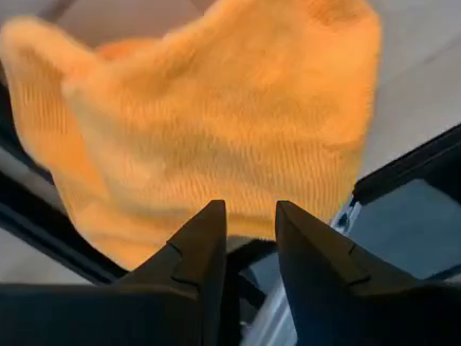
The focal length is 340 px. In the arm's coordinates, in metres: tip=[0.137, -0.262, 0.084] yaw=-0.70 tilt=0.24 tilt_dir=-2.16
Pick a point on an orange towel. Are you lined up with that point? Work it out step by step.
Orange towel: at (217, 111)
Where the gripper would land: (247, 167)
Offset right in the image: about -0.011 m
Offset up in the image: about 0.022 m
Image right, in the arm's axes = (cos(yaw), sin(yaw)) = (cos(-0.70), sin(-0.70)) = (0.765, -0.644)
Image up, in the arm's axes = (-sin(yaw), cos(yaw)) = (0.644, 0.765)
Move = offset right * image right + offset up * image up = -0.011 * (0.765, -0.644) + 0.022 * (0.644, 0.765) = (0.006, 0.024) m
New position = tip + move = (0.137, -0.262) + (0.006, 0.024) = (0.143, -0.238) m
Distance to move = sqrt(0.006^2 + 0.024^2) = 0.025 m
Lined up (within 0.02 m)? 0.025 >= 0.02, so no
